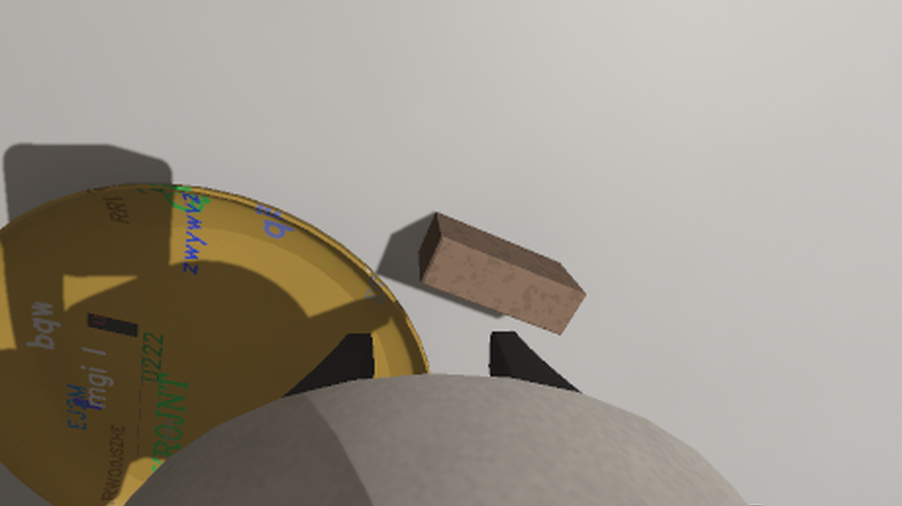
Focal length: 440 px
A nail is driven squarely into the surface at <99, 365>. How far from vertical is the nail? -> 0°
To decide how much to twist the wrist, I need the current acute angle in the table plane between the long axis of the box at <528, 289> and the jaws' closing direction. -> 24°
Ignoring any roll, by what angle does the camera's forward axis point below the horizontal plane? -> 69°
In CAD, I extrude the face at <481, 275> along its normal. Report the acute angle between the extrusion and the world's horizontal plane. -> 90°
